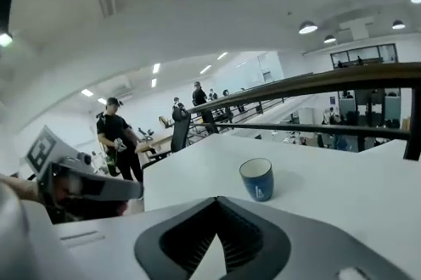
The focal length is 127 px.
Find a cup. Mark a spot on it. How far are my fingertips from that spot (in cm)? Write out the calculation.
Where the fingertips would meet: at (211, 195), depth: about 10.7 cm
Cup: at (257, 178), depth: about 25.9 cm
Forward = object depth - fingertip depth = 25.9 - 10.7 = 15.2 cm
Right of the fingertips: about 8.8 cm
Down from the fingertips: about 3.8 cm
Straight-line distance = sqrt(forward^2 + right^2 + down^2) = sqrt(15.2^2 + 8.8^2 + 3.8^2) = 18.0 cm
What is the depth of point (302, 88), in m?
0.443
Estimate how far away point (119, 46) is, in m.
1.694
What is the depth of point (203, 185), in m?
0.435
